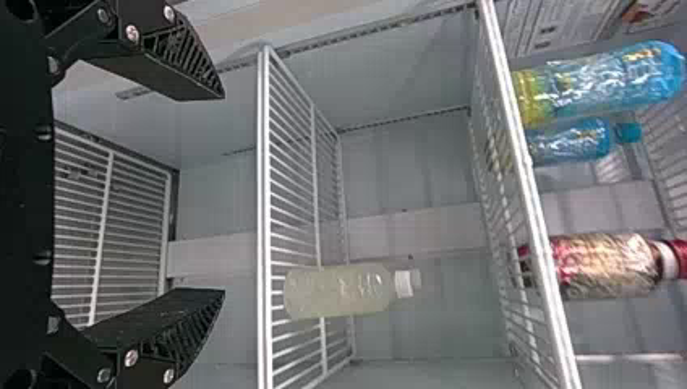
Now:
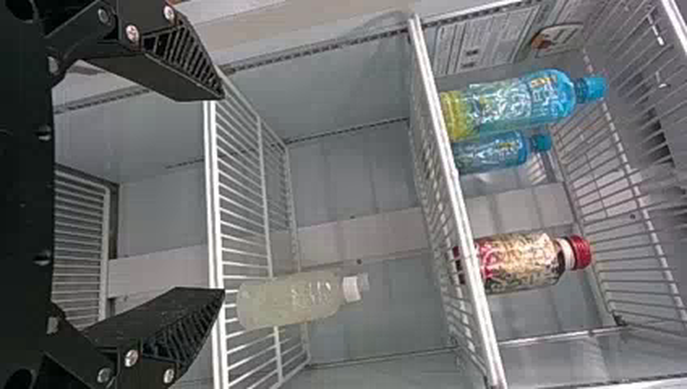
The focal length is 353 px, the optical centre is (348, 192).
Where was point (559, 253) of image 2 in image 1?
[657, 259]
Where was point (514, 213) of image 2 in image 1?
[590, 213]
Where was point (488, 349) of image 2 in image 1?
[563, 362]
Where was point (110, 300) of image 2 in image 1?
[169, 280]
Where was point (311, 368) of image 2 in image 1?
[357, 364]
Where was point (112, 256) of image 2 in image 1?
[171, 238]
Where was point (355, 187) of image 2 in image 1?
[409, 179]
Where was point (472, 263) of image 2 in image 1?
[546, 262]
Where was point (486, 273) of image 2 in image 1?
[562, 275]
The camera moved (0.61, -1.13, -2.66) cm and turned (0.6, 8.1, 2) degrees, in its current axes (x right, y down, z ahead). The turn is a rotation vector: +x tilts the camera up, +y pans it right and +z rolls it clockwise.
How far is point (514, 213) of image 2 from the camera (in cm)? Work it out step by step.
In image 1: (590, 213)
Lens distortion: small
Without the rotation = (590, 213) rotated by (-0.6, -8.1, -2) degrees = (523, 208)
Parallax in x = 523 - 514 = 9 px, too small to triangulate
Estimated depth: about 68.5 cm
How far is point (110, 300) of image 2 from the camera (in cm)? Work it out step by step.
In image 1: (169, 280)
Lens distortion: small
Without the rotation = (169, 280) rotated by (-0.6, -8.1, -2) degrees = (104, 300)
Parallax in x = 104 - 110 = -6 px, too small to triangulate
Estimated depth: about 80.8 cm
